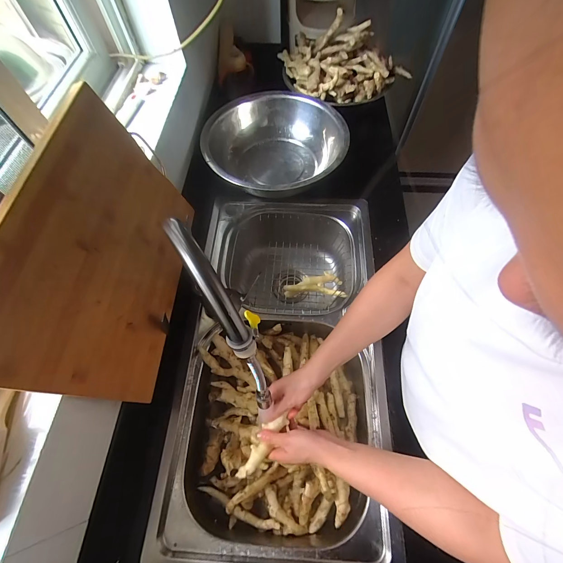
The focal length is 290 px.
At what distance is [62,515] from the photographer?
0.403 m

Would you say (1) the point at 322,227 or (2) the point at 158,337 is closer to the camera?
(2) the point at 158,337

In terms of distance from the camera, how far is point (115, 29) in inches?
24.71

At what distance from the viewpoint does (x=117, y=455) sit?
561 mm

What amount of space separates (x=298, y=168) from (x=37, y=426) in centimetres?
79.7

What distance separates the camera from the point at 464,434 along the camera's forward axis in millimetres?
296

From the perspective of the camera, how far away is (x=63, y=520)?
0.400 m

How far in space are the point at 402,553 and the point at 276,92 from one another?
1.082 metres

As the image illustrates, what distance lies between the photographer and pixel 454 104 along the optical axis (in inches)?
58.87

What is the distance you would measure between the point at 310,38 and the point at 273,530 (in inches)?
54.73

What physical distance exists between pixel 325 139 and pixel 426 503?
2.872 ft

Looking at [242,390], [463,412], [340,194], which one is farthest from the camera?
[340,194]

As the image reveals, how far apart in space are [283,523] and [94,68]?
1.028m

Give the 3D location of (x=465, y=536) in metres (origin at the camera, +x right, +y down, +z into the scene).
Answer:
(0.196, 0.272, 0.310)

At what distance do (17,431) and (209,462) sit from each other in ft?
1.084

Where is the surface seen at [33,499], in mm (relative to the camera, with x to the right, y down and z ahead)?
(-335, 295, 393)

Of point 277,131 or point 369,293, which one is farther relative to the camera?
point 277,131

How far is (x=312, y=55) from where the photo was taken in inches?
35.69

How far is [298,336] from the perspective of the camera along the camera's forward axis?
0.709 meters

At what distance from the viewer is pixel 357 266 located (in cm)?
70.3

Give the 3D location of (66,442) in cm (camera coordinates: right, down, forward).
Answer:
(-31.7, 23.7, 42.9)

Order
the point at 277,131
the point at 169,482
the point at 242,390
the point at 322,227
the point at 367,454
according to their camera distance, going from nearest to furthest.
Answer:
the point at 367,454 → the point at 169,482 → the point at 242,390 → the point at 322,227 → the point at 277,131

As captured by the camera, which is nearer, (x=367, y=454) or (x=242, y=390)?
(x=367, y=454)
